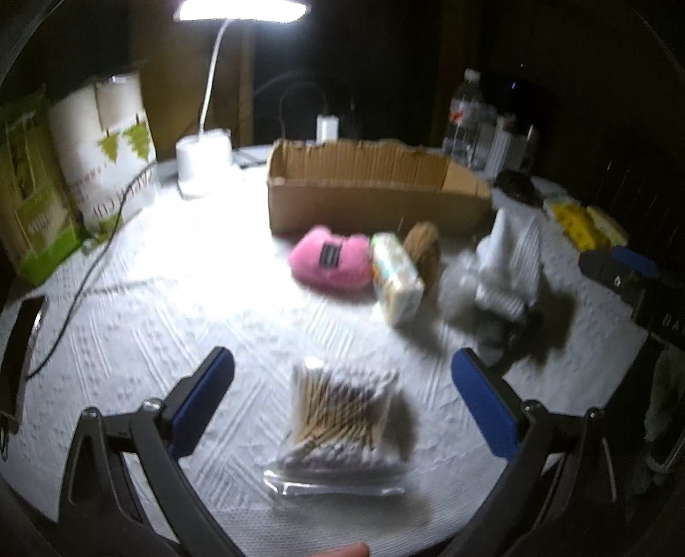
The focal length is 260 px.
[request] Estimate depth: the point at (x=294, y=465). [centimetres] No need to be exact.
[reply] The estimated depth of the point at (x=294, y=465) from the camera is 12 centimetres.
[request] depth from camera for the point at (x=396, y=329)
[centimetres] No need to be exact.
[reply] In camera coordinates, the point at (x=396, y=329) has a depth of 21 centimetres.
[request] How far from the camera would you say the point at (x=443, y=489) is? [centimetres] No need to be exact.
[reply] The z-distance from the camera to the point at (x=443, y=489) is 12 centimetres.
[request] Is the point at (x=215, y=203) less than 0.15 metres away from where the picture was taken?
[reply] No
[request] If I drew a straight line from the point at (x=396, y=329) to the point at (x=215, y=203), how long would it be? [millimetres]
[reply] Measured in 3D, the distance from the point at (x=396, y=329) to the point at (x=215, y=203) is 282 millimetres.
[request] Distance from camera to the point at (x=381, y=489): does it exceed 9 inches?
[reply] No
